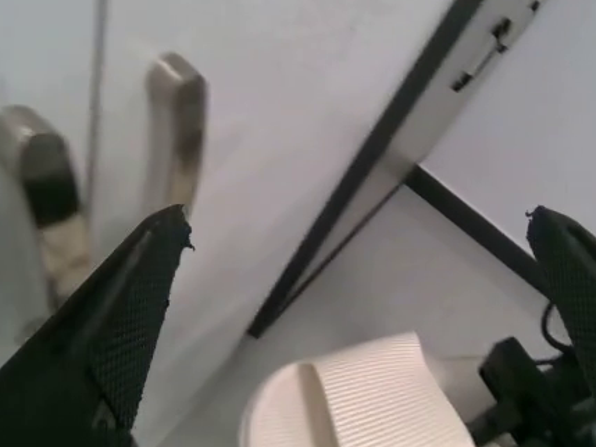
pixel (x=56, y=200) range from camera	13.4 centimeters
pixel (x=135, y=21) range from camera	13.2 centimeters
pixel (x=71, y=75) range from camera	12.2 centimeters
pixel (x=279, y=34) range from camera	21.5 centimeters
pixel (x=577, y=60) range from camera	111.4 centimeters
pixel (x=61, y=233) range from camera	14.3 centimeters
